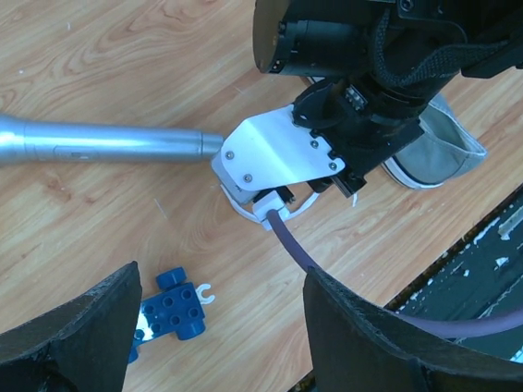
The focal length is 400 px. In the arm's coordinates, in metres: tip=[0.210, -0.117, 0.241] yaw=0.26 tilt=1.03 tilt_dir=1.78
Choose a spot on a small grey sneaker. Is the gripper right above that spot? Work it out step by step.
Small grey sneaker: pixel (444, 153)
Spot straight below the gripper: (196, 276)
Gap right in the image: about 0.220 m
Gap up in the image: about 0.114 m
Image right, in the arm's axes = (cos(yaw), sin(yaw)) = (cos(0.26), sin(0.26)) = (0.966, 0.257)
Image up, in the arm's axes = (-sin(yaw), cos(yaw)) = (-0.257, 0.966)
Move = gap right * image right + gap up * image up = 0.220 * (0.966, 0.257) + 0.114 * (-0.257, 0.966) = (0.183, 0.167) m
Target = tip + move = (0.210, -0.117) + (0.183, 0.167) = (0.393, 0.050) m
Distance to move = sqrt(0.183^2 + 0.167^2) = 0.248 m
Lined up (within 0.02 m)? 0.248 >= 0.02, so no
